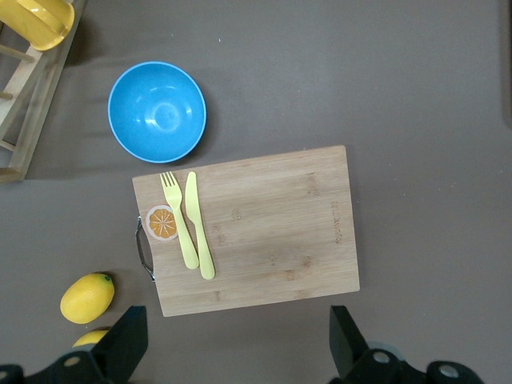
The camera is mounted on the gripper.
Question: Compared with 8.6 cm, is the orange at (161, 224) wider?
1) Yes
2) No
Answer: 2

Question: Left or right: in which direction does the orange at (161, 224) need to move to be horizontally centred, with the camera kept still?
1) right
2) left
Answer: 1

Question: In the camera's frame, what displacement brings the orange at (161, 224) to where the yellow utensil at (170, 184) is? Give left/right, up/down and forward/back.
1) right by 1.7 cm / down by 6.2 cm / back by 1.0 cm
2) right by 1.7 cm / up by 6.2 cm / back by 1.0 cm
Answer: 2

